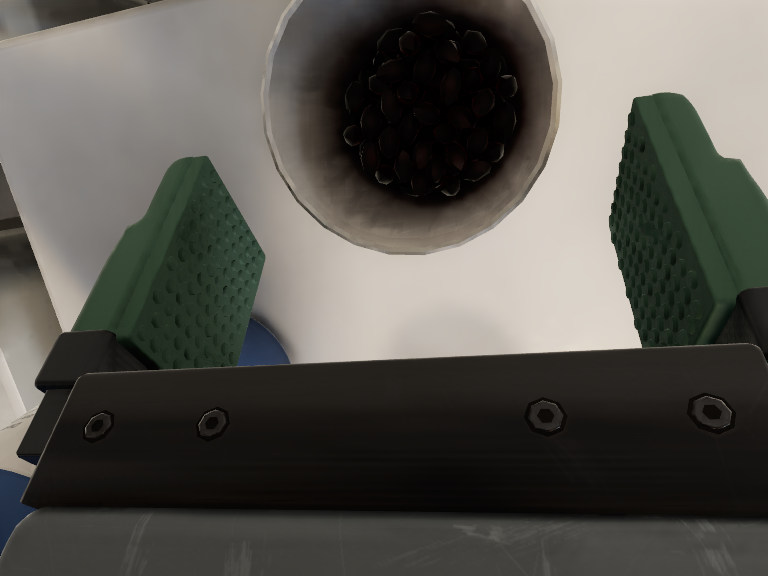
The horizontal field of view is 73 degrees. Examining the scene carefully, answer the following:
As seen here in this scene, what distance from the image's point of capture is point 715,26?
0.191 metres

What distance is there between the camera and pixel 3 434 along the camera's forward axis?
0.511 ft

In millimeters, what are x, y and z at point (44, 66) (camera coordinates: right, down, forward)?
(-157, -102, 239)

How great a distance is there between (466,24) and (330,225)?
93mm

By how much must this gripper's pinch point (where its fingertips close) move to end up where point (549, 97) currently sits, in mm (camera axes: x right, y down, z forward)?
(30, -20, -9)

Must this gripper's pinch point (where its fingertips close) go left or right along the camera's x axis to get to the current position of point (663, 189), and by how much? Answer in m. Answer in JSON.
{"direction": "right", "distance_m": 0.041}

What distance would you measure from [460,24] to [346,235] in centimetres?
9.6

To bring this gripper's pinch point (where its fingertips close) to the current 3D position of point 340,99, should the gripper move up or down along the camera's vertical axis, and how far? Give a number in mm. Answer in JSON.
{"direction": "up", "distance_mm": 42}

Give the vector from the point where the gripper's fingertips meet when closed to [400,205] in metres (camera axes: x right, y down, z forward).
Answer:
(-0.002, -0.004, 0.048)

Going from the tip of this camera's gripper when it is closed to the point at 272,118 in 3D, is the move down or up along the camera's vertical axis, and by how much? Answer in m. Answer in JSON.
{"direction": "up", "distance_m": 0.018}

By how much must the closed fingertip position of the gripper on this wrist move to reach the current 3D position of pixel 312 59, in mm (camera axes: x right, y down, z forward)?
(-28, -40, 17)

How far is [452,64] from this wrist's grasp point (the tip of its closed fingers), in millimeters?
66

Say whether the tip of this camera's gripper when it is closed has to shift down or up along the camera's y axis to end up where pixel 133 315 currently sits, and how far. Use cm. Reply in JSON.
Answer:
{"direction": "down", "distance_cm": 2.9}

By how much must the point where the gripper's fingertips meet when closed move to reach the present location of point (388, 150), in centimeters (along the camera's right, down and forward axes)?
(-0.6, -2.4, 5.2)

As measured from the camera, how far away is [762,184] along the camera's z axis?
204mm

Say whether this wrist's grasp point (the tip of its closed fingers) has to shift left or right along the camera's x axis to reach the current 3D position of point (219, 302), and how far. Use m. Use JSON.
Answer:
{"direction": "left", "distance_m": 0.047}

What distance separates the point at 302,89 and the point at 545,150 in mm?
71

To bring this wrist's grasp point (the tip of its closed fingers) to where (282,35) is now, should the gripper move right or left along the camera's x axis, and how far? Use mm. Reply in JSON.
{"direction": "left", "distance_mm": 32}

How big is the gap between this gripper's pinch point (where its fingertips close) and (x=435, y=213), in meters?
0.039

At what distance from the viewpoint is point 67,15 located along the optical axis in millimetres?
296
